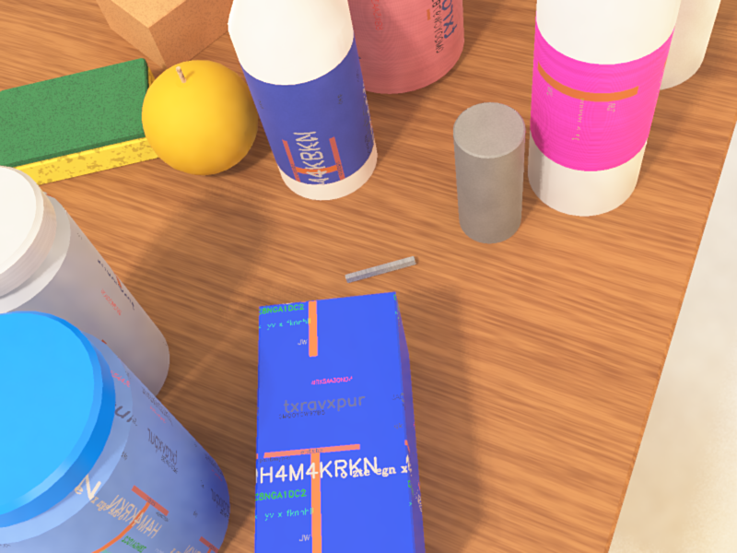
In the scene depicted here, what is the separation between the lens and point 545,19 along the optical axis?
356 mm

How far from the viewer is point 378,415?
33.8cm

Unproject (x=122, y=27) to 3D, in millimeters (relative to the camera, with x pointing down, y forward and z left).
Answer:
(-166, 552, 163)

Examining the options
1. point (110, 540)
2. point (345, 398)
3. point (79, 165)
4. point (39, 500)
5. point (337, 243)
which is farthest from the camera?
point (79, 165)

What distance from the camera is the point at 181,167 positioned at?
47.2 centimetres

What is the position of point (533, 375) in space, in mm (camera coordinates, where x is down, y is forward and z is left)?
(49, 410, -81)

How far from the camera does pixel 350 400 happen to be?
343 millimetres

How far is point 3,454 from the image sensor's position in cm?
26.2

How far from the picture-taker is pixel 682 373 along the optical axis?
1.241 metres

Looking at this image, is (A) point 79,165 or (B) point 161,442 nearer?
(B) point 161,442

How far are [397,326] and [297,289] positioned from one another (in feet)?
0.356

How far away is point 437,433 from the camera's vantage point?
0.401 meters

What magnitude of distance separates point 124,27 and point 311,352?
30.8 centimetres

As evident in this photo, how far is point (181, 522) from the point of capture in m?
0.336

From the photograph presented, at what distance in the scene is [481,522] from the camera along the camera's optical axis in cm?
37.8

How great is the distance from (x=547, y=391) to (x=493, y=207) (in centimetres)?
9.5

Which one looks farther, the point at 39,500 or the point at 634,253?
the point at 634,253

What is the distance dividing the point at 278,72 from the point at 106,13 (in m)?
0.229

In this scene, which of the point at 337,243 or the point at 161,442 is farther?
the point at 337,243

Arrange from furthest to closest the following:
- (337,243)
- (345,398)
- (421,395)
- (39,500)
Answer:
(337,243), (421,395), (345,398), (39,500)

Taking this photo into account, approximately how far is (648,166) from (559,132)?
88 mm

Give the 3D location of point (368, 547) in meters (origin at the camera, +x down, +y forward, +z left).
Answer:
(0.102, 0.312, 0.000)

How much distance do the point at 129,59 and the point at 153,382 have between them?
0.823 ft
